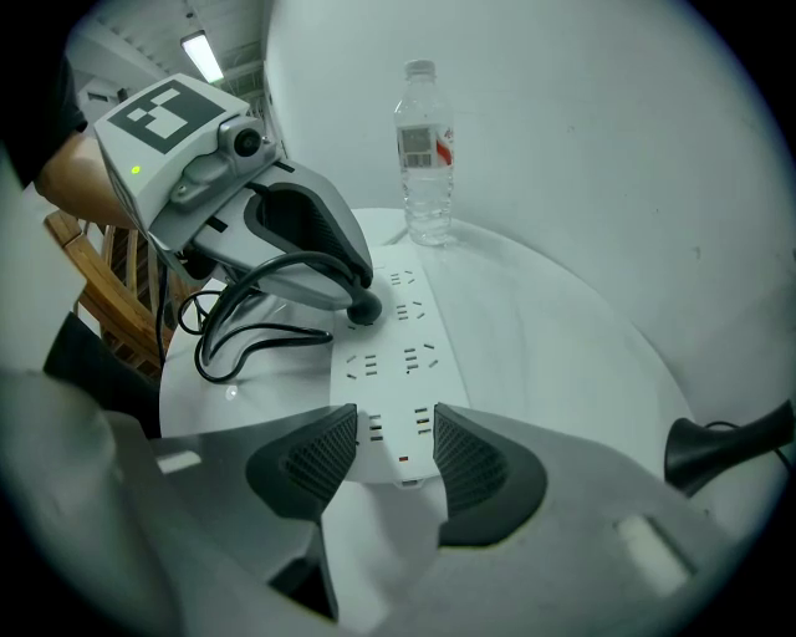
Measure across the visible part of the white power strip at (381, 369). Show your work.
Physical size ≈ 8.9 cm
Opposite edges: (331, 380), (453, 356)
Size in the image = sqrt((453 - 331)^2 + (380 - 356)^2) = 124 px
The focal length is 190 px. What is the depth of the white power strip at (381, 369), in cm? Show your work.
Distance from the camera = focal length * physical size / size in the image = 190 * 8.9 / 124 = 13.6 cm
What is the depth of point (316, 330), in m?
0.188
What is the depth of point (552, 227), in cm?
20.2
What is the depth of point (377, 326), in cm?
15.0
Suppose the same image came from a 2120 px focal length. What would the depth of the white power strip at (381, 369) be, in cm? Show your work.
Distance from the camera = focal length * physical size / size in the image = 2120 * 8.9 / 124 = 152.2 cm
